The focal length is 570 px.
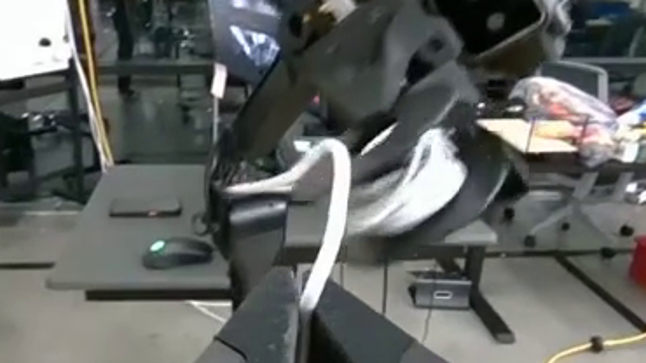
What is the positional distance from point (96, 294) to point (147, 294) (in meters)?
0.09

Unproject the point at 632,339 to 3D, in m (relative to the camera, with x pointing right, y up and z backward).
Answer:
(1.291, -0.669, -2.536)

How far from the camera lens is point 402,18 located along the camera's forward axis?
26.2 cm

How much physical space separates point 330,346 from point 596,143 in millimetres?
2408

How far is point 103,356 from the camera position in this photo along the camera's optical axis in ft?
6.87

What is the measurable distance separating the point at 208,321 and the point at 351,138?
2.28 meters

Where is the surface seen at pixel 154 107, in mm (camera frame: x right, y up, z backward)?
(-1097, 483, -3558)

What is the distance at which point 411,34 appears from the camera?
264 mm

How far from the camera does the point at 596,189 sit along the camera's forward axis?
339.6 centimetres

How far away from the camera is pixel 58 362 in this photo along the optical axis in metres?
2.04

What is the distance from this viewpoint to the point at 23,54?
2.72 meters

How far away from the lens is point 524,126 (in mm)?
2464

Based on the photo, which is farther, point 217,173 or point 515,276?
point 515,276

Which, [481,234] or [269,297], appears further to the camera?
[481,234]

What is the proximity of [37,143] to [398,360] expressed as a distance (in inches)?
145.13

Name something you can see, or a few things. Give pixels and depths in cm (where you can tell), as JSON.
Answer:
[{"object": "white cord", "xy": [329, 243]}, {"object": "spool", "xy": [430, 166], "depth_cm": 19.0}]

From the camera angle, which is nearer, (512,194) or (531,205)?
(512,194)

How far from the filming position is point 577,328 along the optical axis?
8.534 ft
